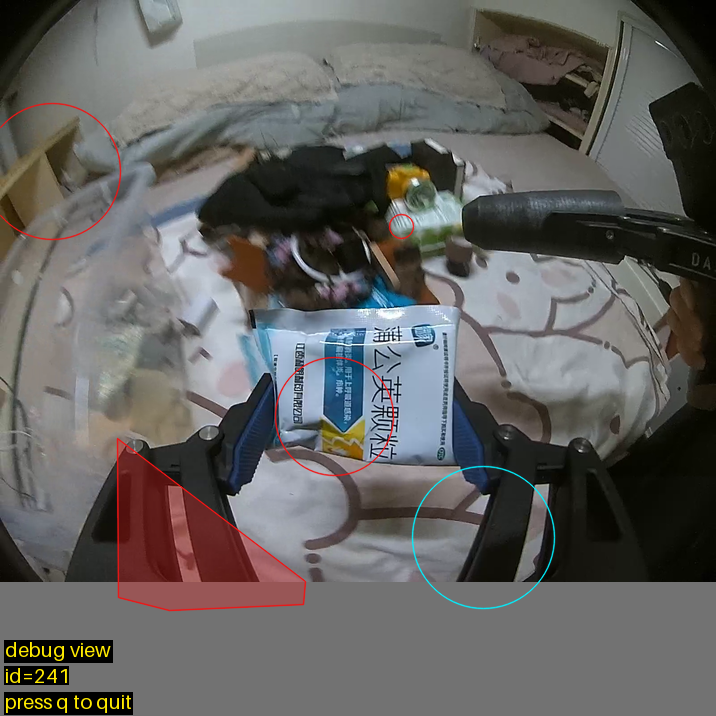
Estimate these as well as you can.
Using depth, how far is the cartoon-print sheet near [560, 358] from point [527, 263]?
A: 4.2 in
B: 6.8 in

B

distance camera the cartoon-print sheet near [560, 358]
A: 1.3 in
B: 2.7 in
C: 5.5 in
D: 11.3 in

D

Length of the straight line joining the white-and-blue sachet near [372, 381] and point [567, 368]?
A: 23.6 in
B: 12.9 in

B

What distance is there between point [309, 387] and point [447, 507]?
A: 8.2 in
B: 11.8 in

A

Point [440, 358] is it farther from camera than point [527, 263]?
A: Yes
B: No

B

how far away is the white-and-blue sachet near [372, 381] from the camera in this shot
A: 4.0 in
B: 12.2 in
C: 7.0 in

A

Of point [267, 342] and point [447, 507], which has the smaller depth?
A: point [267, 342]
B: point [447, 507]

A

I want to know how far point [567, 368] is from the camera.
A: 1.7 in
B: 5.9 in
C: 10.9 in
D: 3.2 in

C

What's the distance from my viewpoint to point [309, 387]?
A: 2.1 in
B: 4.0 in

B

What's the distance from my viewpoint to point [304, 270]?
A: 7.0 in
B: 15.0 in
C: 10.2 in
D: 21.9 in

C

